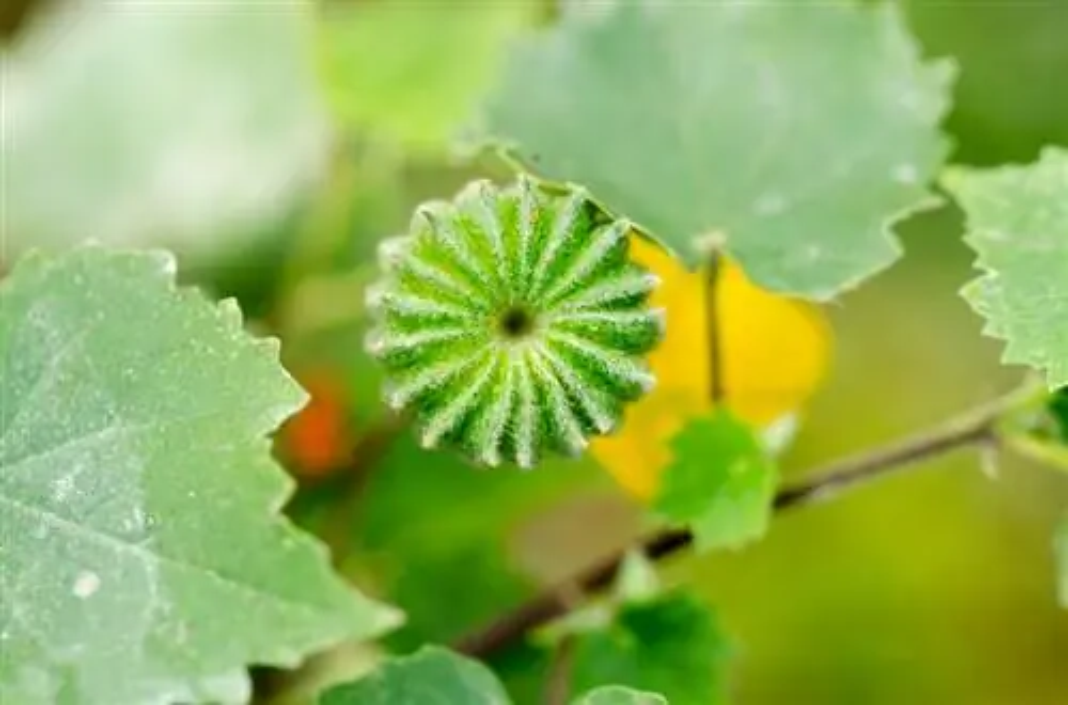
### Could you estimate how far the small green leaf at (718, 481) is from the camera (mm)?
240 millimeters

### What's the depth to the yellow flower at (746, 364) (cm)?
26.7 centimeters

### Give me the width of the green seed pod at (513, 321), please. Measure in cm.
1.9 centimeters

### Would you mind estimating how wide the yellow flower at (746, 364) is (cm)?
2.1 centimeters

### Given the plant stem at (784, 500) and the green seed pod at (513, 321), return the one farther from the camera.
The plant stem

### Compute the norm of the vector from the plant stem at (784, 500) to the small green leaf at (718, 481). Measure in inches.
0.5 inches

